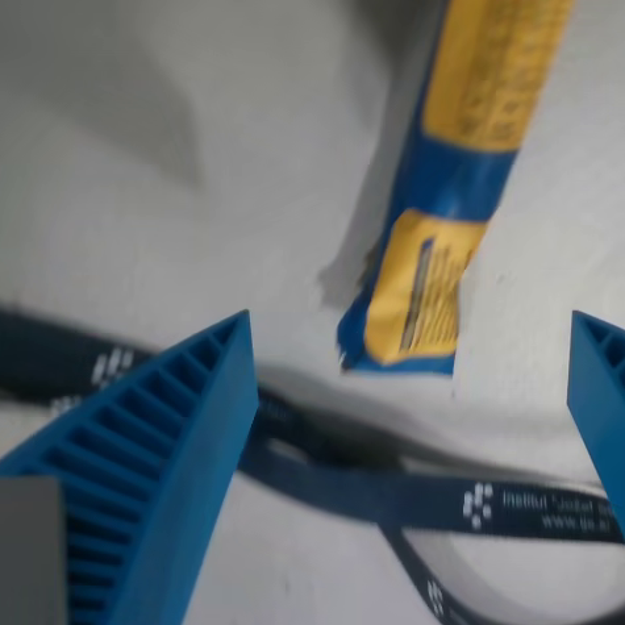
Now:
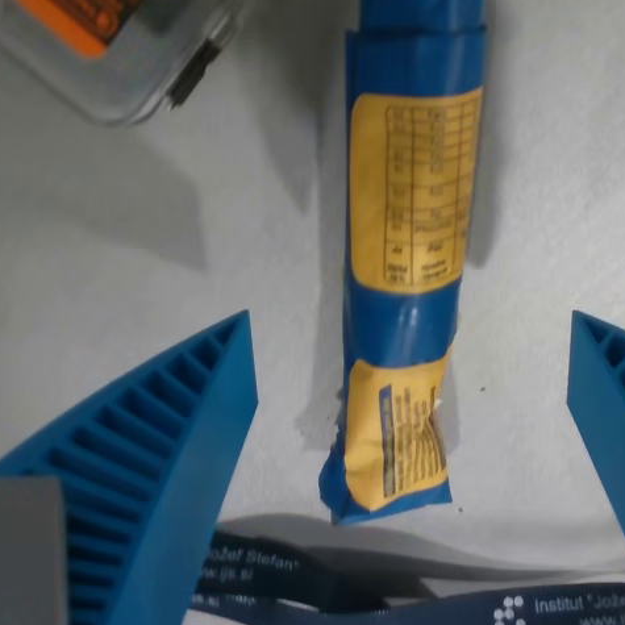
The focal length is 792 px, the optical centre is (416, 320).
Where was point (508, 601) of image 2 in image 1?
[479, 487]
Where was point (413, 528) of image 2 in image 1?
[405, 404]
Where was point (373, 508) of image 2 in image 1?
[385, 360]
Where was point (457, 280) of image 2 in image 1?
[515, 151]
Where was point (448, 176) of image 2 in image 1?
[539, 41]
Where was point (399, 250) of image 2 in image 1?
[478, 102]
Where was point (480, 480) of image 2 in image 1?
[478, 369]
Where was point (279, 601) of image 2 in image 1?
[272, 443]
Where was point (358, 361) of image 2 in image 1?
[407, 210]
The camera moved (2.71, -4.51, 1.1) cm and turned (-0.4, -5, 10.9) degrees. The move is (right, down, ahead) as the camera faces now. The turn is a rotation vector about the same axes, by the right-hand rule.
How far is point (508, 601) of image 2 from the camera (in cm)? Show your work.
In image 1: (479, 487)
Lens distortion: small
Without the rotation = (479, 487) rotated by (0.4, 5, -10.9) degrees = (579, 462)
Shift in y = 462 - 601 = -139 px
Pixels from centre = 462 - 320 = 142 px
Depth = (focal length * move down - pixels from centre * move ahead) / shift = (792 * (-4.51) - 142 * 1.1) / (-139) = (-3571.92 - 156.2) / (-139) = -3728.12 / (-139) = 26.8 cm
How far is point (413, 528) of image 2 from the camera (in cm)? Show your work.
In image 1: (405, 404)
Lens distortion: small
Without the rotation = (405, 404) rotated by (0.4, 5, -10.9) degrees = (489, 393)
Shift in y = 393 - 528 = -135 px
Pixels from centre = 393 - 320 = 73 px
Depth = (focal length * move down - pixels from centre * move ahead) / shift = (792 * (-4.51) - 73 * 1.1) / (-135) = (-3571.92 - 80.3) / (-135) = -3652.22 / (-135) = 27.1 cm
